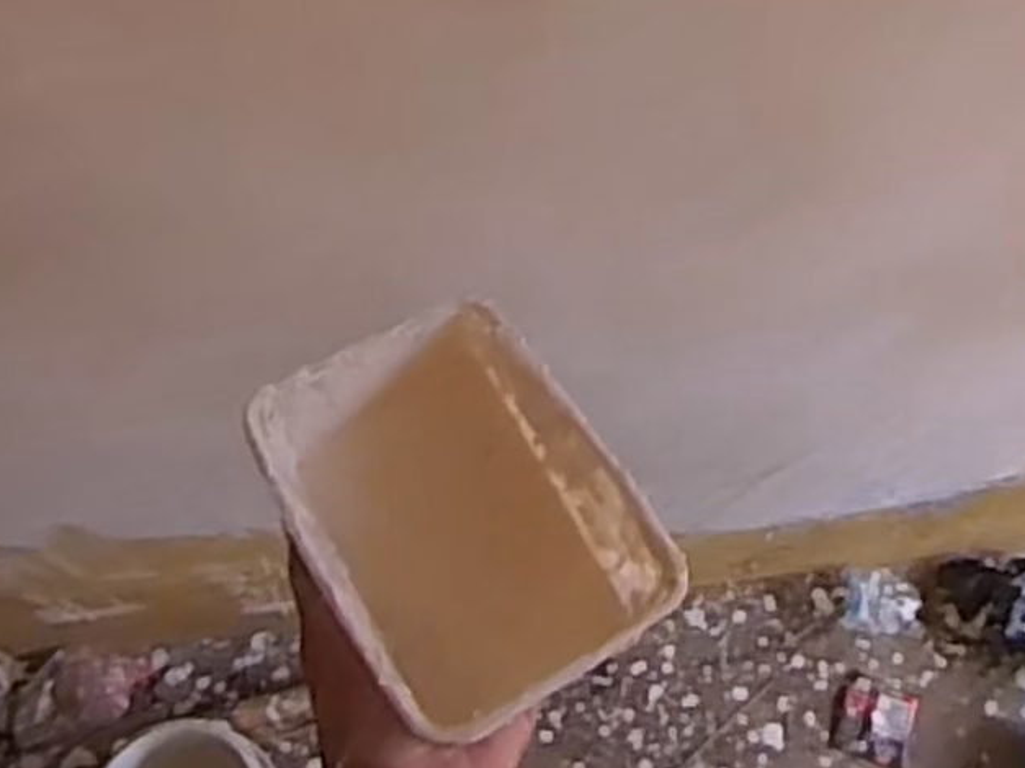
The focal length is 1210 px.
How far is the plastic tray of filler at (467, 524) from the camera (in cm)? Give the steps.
Edge pixels: (348, 346), (571, 682)
True size ≈ 16.6 cm
Size in the image = √((571 − 348)² + (682 − 346)²) = 403 px
Depth = focal length × true size / size in the image = 1210 × 16.6 / 403 = 49.8 cm
